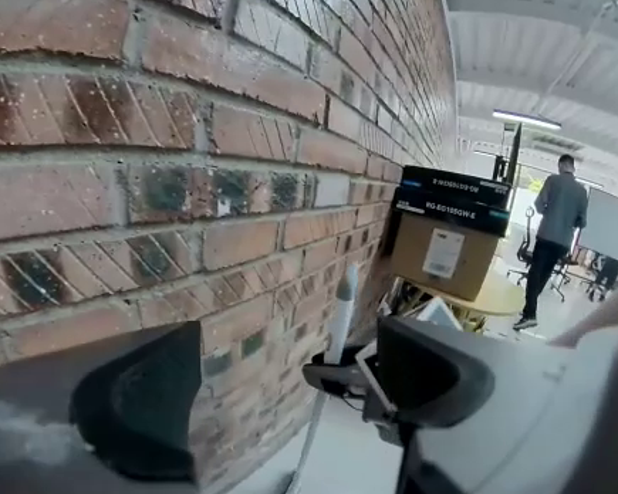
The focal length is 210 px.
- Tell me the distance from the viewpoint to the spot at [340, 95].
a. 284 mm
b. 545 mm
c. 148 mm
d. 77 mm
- a. 284 mm
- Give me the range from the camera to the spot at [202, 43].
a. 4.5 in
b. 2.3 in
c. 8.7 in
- a. 4.5 in
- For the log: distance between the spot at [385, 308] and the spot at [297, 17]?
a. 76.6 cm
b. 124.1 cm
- b. 124.1 cm
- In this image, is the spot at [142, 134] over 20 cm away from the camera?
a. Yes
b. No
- b. No
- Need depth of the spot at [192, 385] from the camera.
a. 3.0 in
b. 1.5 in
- a. 3.0 in
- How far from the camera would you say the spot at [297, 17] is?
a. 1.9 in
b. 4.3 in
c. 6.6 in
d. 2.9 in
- c. 6.6 in
